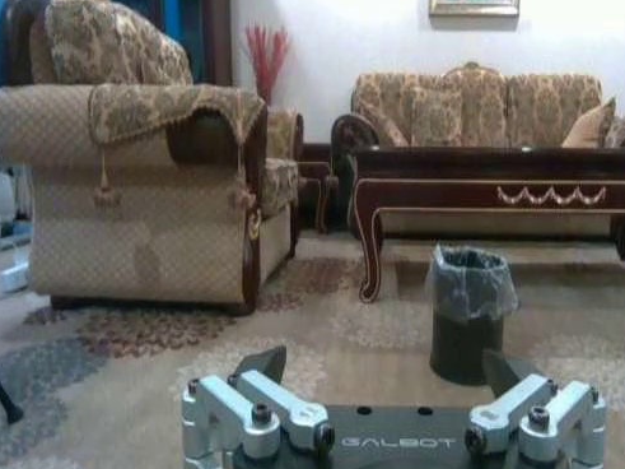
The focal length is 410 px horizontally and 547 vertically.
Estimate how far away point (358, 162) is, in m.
1.650
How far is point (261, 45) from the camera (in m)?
3.549
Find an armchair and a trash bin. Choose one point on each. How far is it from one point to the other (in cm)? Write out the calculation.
Armchair: at (164, 202), depth ≈ 159.9 cm
Trash bin: at (470, 288), depth ≈ 115.6 cm
Difference across the image ≈ 108.9 cm
Depth difference = 159.9 − 115.6 = 44.3 cm
Straight-line distance = √(difference across the image² + depth difference²) = √(108.9² + 44.3²) = 117.6 cm
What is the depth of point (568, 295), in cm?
187.9
